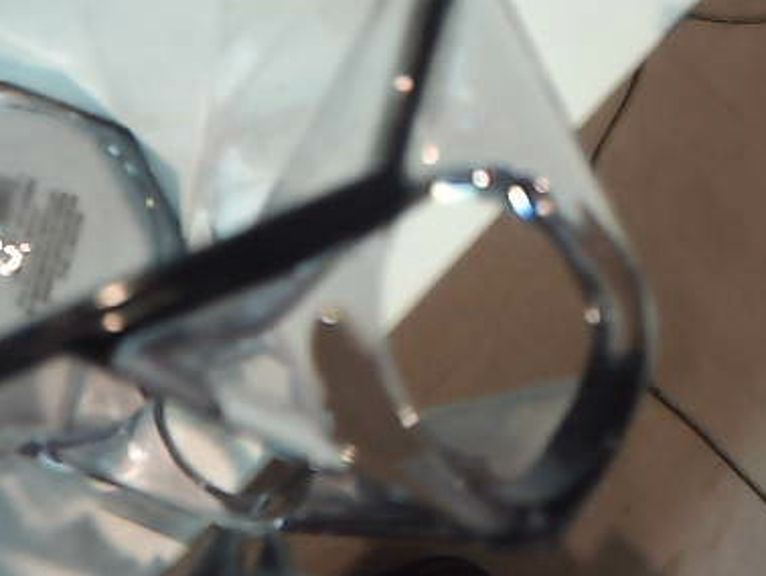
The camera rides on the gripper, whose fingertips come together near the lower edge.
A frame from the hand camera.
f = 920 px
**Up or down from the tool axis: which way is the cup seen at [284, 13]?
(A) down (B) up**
B

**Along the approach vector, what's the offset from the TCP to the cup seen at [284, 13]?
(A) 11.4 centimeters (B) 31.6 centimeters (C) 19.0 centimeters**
A

